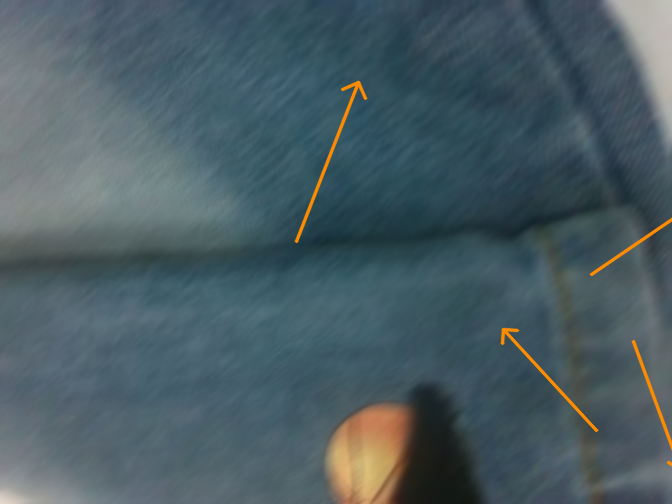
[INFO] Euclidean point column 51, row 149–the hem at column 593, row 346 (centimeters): 15.1
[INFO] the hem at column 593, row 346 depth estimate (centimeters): 17.3
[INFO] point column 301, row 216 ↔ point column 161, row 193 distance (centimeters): 3.7
